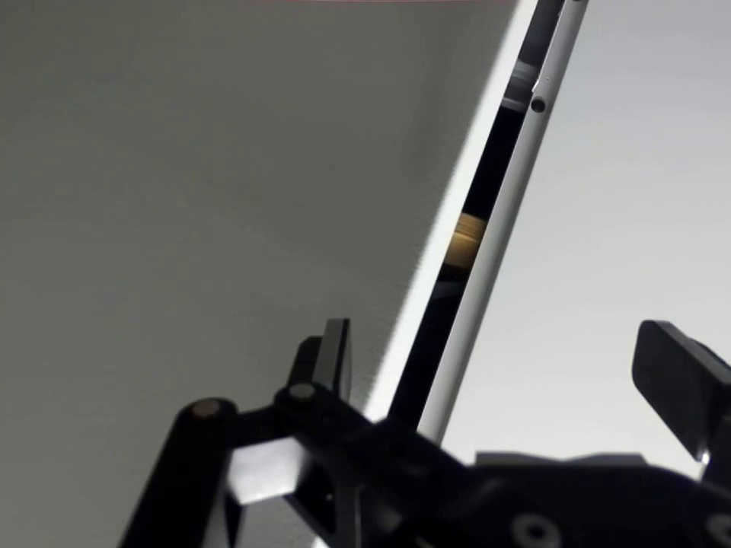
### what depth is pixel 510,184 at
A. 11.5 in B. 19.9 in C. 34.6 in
B

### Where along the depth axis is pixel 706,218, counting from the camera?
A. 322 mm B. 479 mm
B

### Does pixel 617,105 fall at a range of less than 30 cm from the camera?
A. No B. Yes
A

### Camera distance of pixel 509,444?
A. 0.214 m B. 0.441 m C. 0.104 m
B

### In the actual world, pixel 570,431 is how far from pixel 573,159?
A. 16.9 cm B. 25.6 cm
B

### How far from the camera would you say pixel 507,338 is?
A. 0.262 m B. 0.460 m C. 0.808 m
B

